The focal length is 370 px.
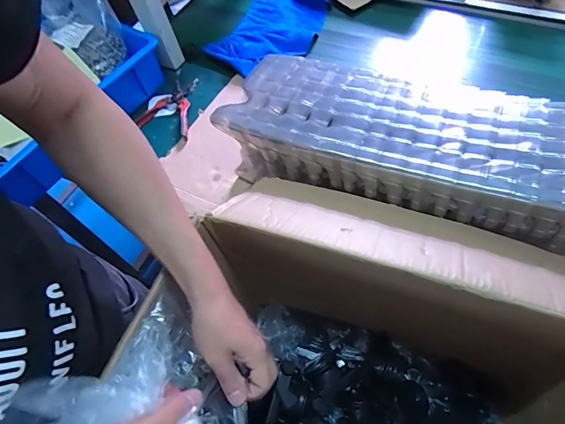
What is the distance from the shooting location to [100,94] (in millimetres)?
370

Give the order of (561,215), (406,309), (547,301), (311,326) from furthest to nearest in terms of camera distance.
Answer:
(311,326)
(406,309)
(561,215)
(547,301)

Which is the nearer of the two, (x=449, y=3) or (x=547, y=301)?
(x=547, y=301)

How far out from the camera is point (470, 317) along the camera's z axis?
413mm

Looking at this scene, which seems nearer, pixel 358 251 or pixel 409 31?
pixel 358 251

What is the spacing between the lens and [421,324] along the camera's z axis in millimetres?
504

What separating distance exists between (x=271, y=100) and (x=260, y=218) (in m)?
0.200

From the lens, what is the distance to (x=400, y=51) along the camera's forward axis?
813 millimetres

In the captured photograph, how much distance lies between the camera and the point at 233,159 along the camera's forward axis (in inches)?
26.38

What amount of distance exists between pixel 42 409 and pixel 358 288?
0.344 m

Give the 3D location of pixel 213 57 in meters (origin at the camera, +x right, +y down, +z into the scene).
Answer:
(-0.136, -0.314, 0.818)

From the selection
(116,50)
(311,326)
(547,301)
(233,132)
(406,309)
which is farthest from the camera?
(116,50)

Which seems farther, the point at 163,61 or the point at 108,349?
the point at 163,61

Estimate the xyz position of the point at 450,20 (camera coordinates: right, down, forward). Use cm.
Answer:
(37.9, -42.5, 81.9)

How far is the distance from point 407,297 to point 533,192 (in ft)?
0.635

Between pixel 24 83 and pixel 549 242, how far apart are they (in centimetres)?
56.3

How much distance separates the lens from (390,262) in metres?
0.380

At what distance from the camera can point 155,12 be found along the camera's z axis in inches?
27.96

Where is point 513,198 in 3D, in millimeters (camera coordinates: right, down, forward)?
(276, -16, 410)

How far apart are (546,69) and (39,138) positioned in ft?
2.717

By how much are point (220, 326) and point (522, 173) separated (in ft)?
1.268

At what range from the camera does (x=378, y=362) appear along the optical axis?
566 mm

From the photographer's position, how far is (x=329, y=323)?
2.153 ft
